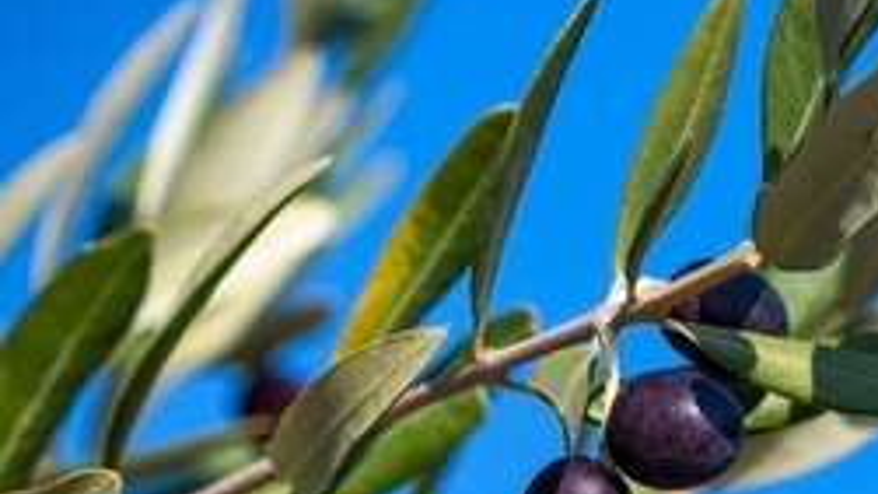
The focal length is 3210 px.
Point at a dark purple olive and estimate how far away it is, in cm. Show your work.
Pixel: (673, 429)
Endpoints: (603, 429), (743, 432)
Span in the image = √((743 - 603)² + (432 - 429)²) = 140 px
Actual span ≈ 1.7 cm
Depth = focal length · actual span / span in the image = 3210 · 1.7 / 140 = 39.0 cm
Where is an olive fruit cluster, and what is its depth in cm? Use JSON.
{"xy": [648, 453], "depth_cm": 39.8}
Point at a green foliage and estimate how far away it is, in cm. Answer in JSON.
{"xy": [680, 127], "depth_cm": 40.1}
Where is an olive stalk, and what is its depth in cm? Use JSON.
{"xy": [439, 390], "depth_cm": 41.8}
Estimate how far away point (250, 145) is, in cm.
57.3
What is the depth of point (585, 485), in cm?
40.3
